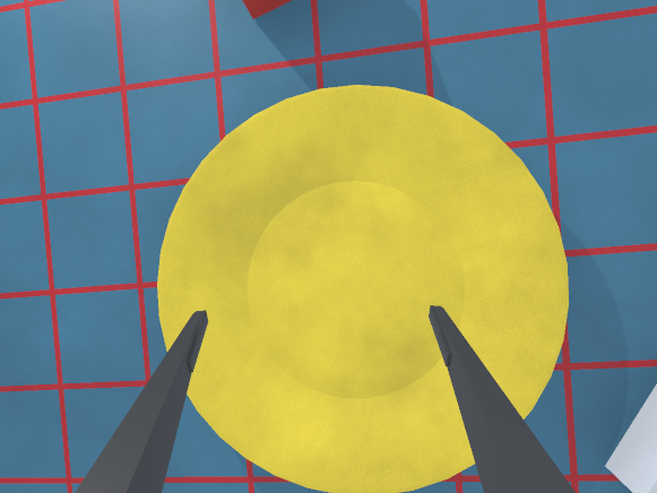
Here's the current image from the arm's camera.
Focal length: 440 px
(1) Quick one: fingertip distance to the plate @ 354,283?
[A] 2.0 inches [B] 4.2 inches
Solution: [B] 4.2 inches
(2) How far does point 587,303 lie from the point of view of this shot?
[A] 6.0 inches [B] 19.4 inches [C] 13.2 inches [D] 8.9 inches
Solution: [D] 8.9 inches
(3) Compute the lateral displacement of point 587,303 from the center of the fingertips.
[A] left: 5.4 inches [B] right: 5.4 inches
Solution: [B] right: 5.4 inches
